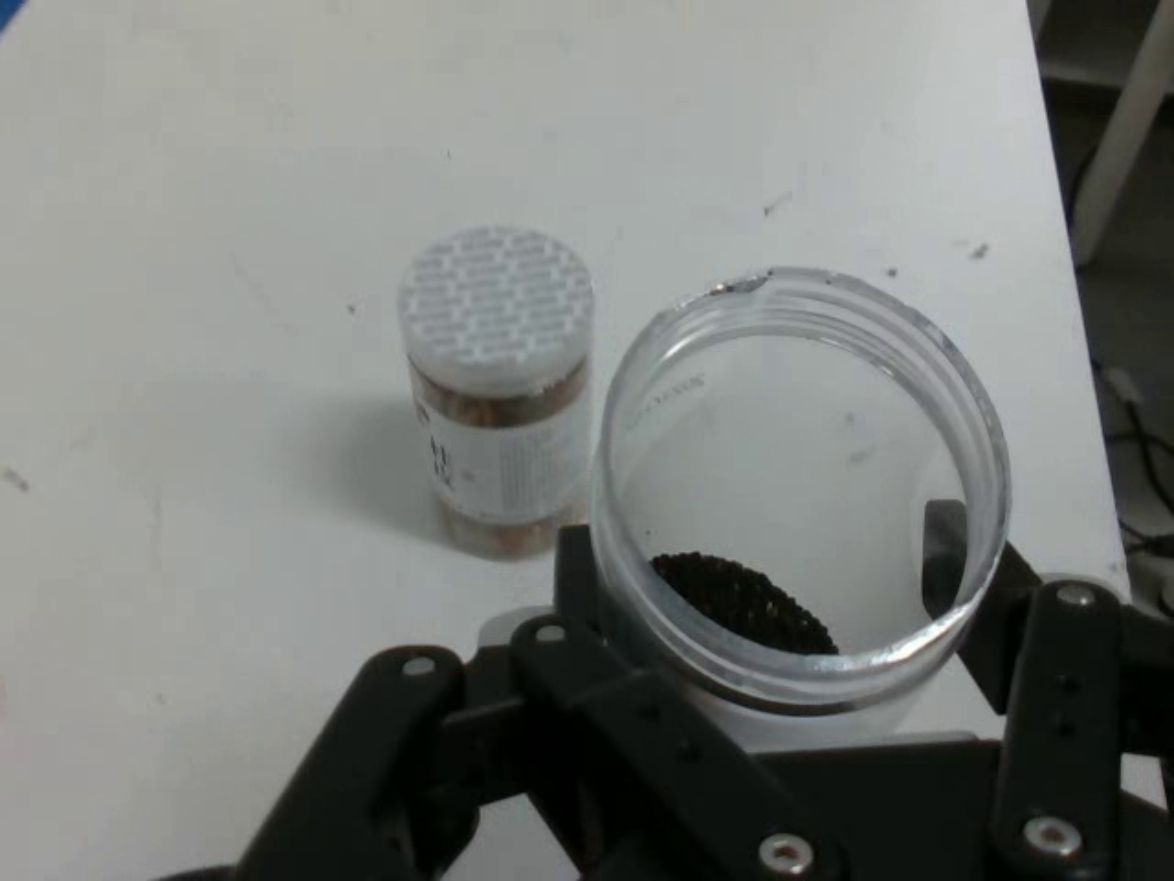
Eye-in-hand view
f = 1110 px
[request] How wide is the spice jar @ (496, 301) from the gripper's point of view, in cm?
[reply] 5.8 centimeters
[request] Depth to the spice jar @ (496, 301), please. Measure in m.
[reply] 0.354 meters
